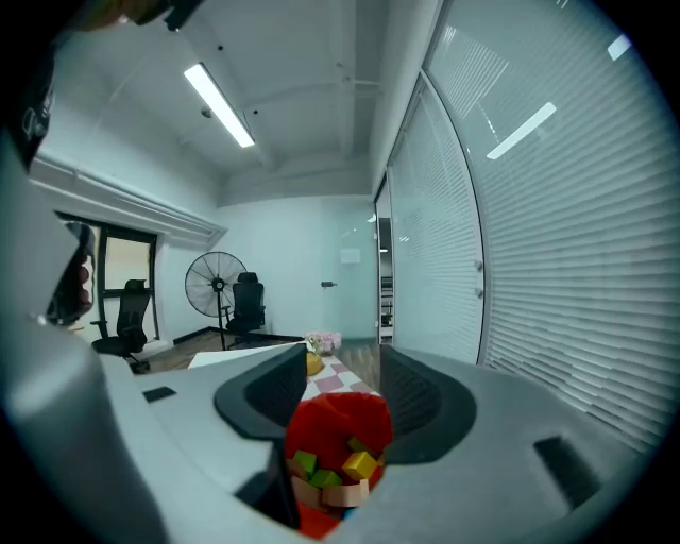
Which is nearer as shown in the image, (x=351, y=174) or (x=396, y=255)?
(x=396, y=255)

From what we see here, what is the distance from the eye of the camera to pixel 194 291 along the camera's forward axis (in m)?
1.563

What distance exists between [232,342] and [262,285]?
110.2cm

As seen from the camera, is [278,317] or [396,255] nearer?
[396,255]

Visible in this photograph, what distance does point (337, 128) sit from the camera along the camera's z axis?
2.085 metres

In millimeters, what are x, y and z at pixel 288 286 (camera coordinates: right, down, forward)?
(-867, 308, 2515)

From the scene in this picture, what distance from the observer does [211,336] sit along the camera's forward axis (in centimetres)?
234.6

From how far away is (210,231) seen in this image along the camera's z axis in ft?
8.328

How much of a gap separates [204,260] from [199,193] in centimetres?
169.5

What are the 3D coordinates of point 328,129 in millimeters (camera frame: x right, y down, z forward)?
(-209, -2257, 2116)

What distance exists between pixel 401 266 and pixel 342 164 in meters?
2.333

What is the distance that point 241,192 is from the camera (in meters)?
2.682

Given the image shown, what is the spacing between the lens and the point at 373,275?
8.076ft

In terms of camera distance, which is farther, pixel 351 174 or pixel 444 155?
pixel 351 174

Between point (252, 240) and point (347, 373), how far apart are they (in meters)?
2.784

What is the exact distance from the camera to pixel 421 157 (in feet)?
2.869

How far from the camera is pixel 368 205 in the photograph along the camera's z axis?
2.545 m
